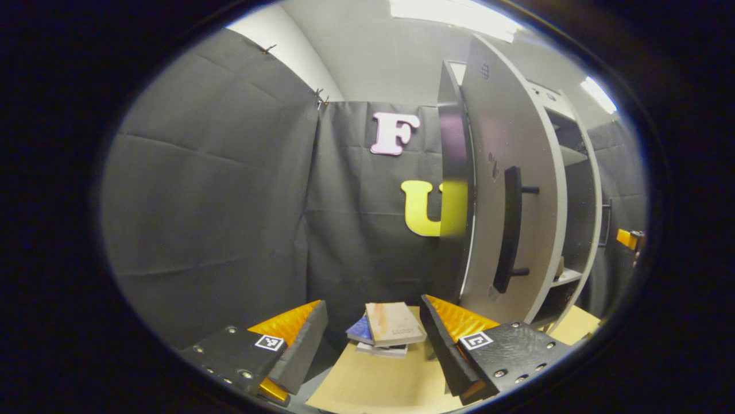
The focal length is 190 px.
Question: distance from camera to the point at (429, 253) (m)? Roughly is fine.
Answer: 0.87 m from the camera.

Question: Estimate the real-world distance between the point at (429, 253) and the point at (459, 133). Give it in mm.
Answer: The distance is about 683 mm.

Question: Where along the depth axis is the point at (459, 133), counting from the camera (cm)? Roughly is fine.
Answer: It's roughly 37 cm from the lens.

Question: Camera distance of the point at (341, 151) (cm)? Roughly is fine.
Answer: Estimated at 92 cm.

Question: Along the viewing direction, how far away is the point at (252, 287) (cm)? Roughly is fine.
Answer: It's 56 cm away.

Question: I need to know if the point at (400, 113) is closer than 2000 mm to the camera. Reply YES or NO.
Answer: YES

